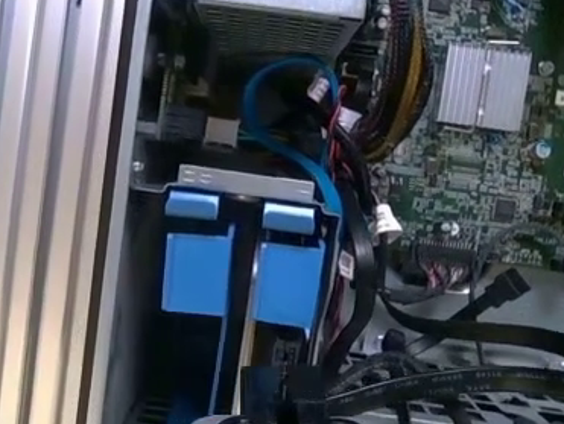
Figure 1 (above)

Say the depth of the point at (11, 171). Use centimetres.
34.2 cm
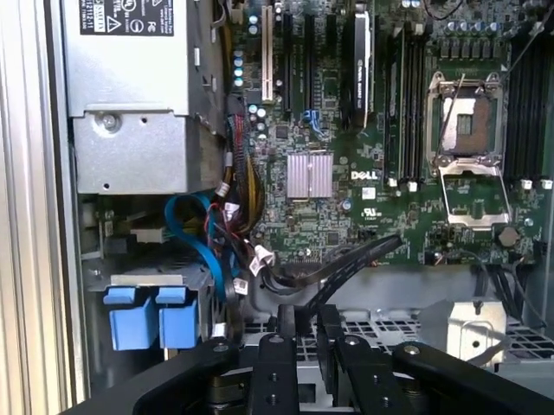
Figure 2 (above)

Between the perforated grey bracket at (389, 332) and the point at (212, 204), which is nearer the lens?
The point at (212, 204)
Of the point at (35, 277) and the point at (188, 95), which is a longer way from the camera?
The point at (35, 277)
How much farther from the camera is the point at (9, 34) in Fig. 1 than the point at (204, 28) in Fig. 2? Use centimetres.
10.4 cm
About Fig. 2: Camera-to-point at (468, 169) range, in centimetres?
33.3 cm
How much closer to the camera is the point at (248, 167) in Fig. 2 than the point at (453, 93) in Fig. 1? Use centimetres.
6.3 cm
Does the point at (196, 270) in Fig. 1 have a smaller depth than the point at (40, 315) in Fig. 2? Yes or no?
Yes
